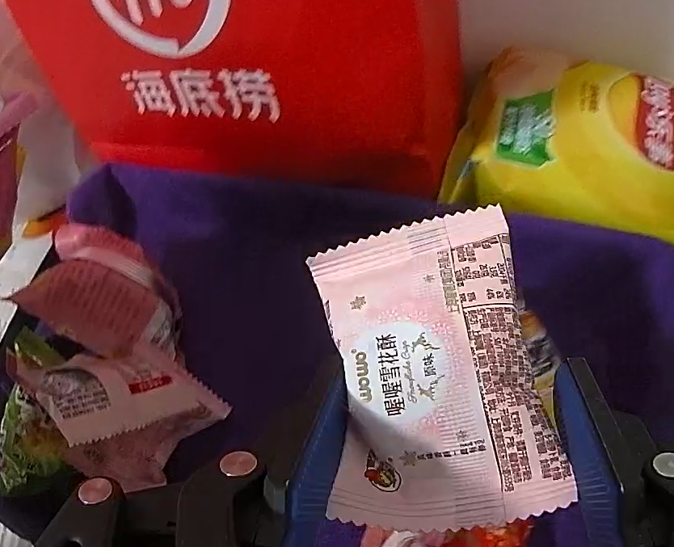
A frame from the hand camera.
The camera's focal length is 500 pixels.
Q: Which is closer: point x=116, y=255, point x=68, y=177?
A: Should be point x=116, y=255.
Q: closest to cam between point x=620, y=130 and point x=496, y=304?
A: I'd say point x=496, y=304.
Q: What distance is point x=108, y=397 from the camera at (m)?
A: It's about 0.191 metres away.
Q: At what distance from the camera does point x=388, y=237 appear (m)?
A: About 0.128 metres from the camera.
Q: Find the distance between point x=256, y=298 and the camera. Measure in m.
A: That's 0.252 metres.
